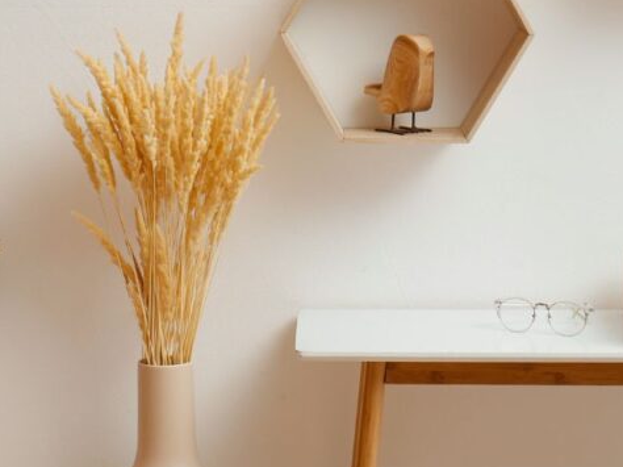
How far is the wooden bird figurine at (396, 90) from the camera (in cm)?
253.7
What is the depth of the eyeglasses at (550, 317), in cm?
262.5
